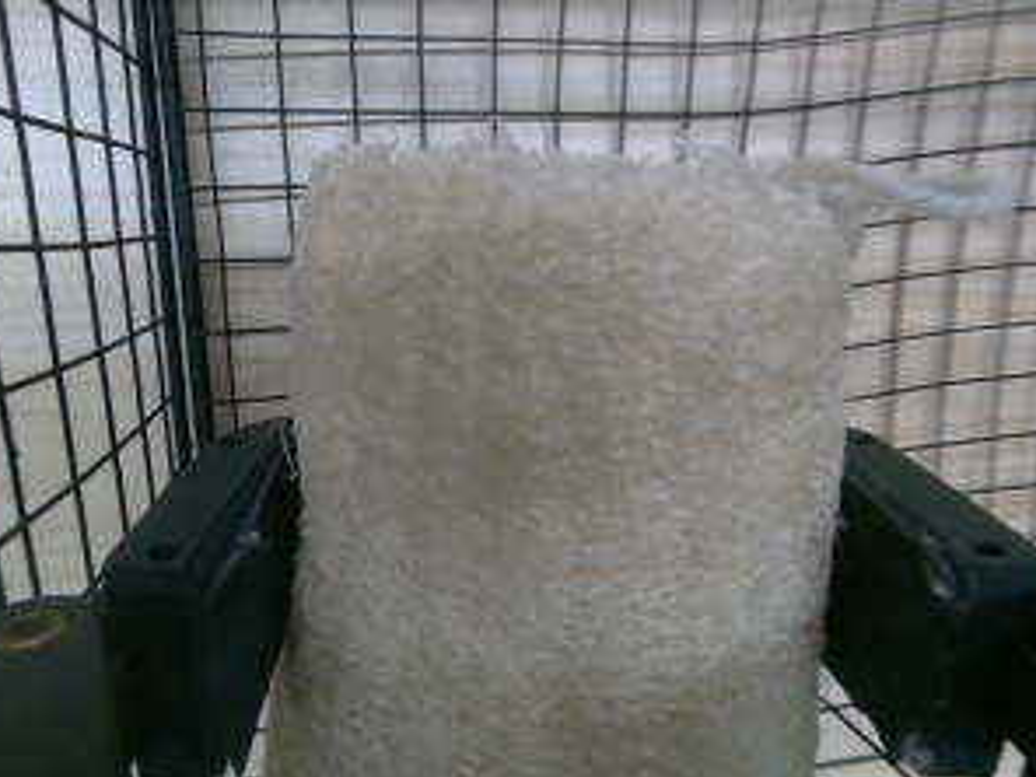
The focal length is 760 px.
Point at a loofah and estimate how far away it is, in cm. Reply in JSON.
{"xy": [572, 313], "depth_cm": 6.8}
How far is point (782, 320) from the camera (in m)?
0.07
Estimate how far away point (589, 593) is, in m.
0.07
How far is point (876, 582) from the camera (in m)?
0.08
